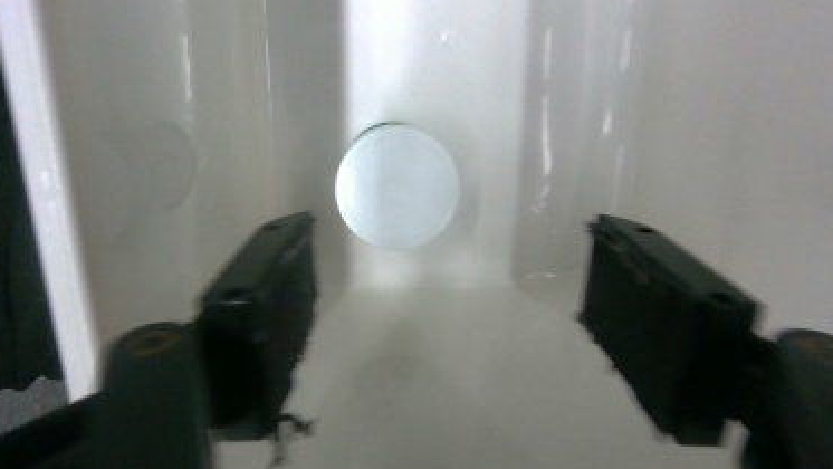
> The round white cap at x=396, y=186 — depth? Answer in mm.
Roughly 169 millimetres from the viewpoint.
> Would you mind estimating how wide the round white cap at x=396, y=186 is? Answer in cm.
The round white cap at x=396, y=186: about 4.3 centimetres.
